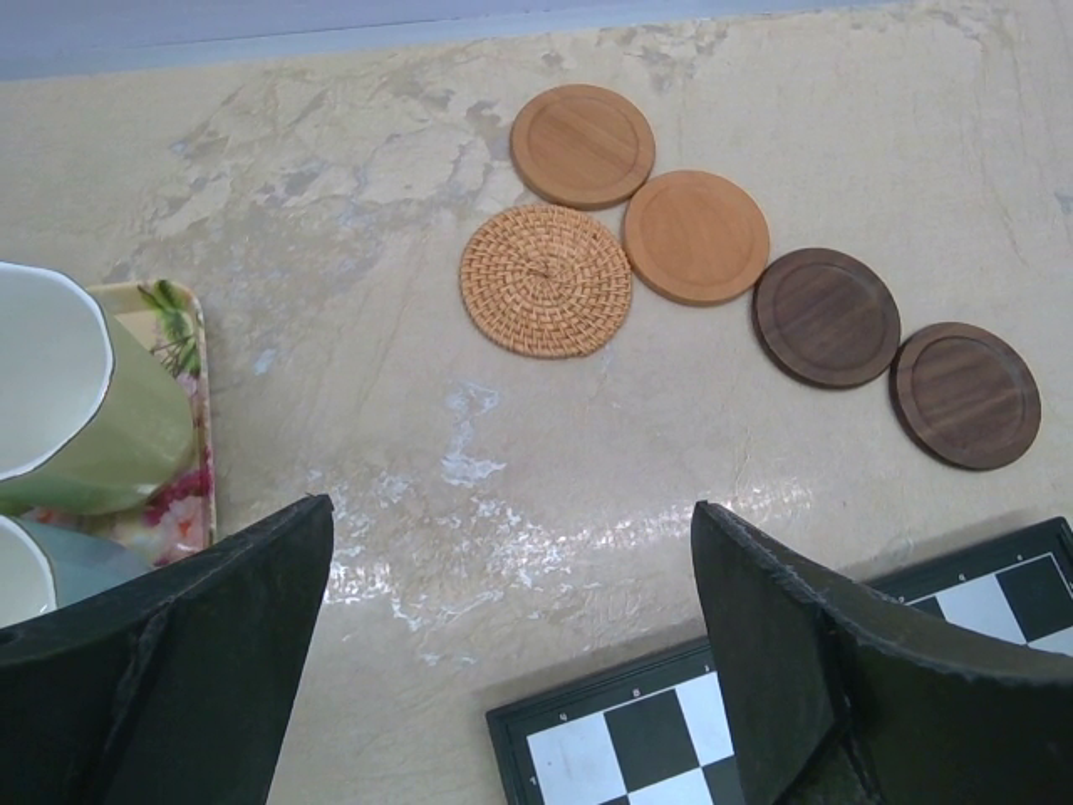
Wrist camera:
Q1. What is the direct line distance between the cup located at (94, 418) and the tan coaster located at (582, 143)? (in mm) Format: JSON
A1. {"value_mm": 304}

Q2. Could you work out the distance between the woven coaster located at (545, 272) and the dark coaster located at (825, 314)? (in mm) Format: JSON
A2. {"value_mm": 167}

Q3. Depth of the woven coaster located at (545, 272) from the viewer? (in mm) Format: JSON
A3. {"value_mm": 377}

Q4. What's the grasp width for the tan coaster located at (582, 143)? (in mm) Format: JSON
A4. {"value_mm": 89}

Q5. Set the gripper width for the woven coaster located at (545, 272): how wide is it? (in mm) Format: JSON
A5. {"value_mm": 98}

